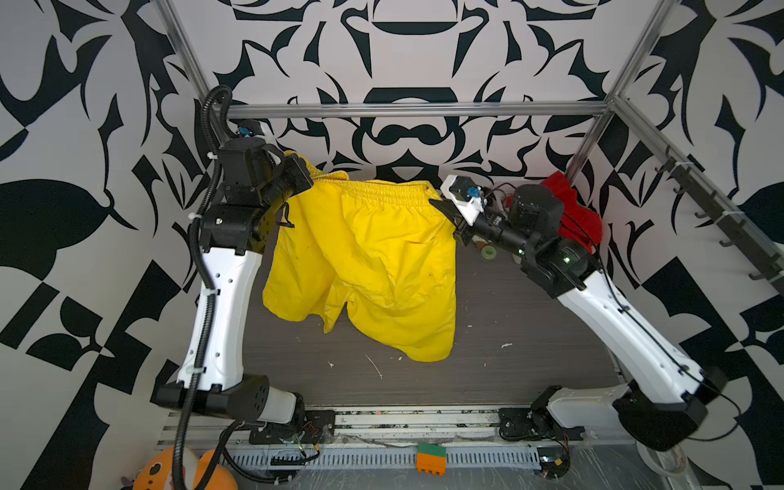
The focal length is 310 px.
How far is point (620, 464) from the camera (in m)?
0.707
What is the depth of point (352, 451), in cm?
72.4
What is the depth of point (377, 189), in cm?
62.9
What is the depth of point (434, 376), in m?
0.838
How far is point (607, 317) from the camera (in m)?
0.425
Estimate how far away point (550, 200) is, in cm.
43.9
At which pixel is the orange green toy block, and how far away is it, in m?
(431, 458), 0.706 m
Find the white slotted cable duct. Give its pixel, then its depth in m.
(395, 456), 0.717 m
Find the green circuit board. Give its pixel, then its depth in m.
(554, 459), 0.722 m
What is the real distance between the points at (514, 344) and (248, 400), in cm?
72.9
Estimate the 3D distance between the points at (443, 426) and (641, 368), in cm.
50.2
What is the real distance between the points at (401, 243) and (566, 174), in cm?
82.9
